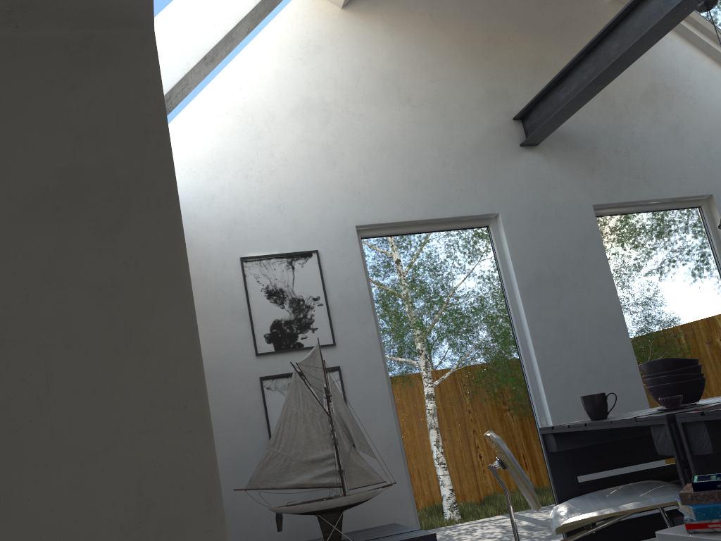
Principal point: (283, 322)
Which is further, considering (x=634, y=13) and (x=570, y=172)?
(x=570, y=172)

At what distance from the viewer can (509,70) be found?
4.23m

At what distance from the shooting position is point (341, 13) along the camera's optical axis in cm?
408

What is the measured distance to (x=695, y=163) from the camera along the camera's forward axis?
14.3 ft

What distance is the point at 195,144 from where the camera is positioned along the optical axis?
368 cm

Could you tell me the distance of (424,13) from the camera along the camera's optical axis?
421 cm

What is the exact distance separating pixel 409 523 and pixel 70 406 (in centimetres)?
243

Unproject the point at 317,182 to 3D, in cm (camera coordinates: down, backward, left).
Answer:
(-86, -377, -21)

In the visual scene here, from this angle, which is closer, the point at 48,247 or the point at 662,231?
the point at 48,247

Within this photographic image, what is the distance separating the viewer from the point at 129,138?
1.70 meters

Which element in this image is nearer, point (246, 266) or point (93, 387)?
point (93, 387)

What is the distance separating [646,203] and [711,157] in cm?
66

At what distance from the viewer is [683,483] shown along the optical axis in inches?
82.7

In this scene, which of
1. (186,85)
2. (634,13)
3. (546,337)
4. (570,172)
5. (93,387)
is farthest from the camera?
(570,172)

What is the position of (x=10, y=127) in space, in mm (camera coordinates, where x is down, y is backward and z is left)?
(-521, -1643, 724)

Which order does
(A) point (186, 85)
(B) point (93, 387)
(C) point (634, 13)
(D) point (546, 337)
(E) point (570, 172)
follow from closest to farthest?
(B) point (93, 387), (A) point (186, 85), (C) point (634, 13), (D) point (546, 337), (E) point (570, 172)

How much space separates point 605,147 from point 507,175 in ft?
2.68

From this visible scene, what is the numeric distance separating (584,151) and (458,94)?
3.11 ft

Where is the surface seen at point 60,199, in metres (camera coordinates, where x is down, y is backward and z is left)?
(-0.33, -1.63, 0.59)

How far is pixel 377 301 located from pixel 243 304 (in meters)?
0.85

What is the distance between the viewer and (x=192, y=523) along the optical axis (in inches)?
59.3

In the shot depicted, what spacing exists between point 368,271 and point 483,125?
1.32m

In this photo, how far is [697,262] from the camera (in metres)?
4.26
